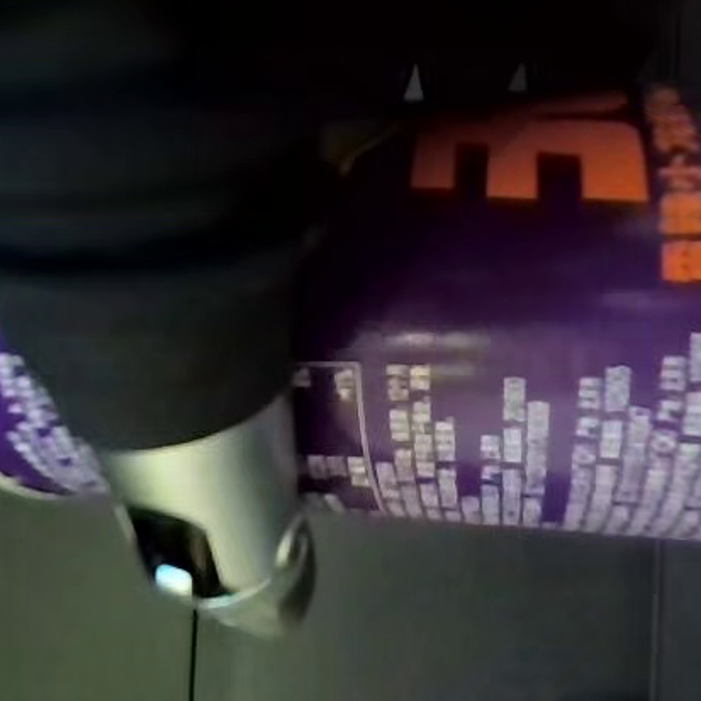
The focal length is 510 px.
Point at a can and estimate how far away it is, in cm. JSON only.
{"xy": [628, 314], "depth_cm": 6.7}
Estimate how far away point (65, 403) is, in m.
0.06
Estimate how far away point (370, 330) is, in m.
0.07
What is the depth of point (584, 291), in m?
0.07
